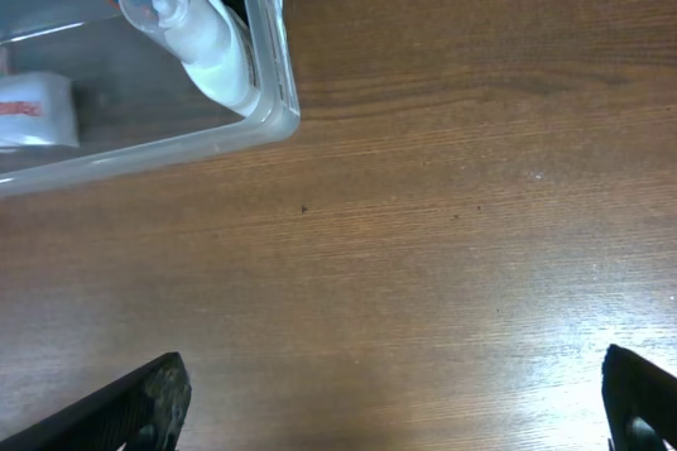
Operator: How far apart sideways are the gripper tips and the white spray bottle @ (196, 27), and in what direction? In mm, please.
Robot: left: 84 mm
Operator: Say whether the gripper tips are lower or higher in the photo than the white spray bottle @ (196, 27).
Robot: lower
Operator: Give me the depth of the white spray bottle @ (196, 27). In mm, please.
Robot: around 186 mm
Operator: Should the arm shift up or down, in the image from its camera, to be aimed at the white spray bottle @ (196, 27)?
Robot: up
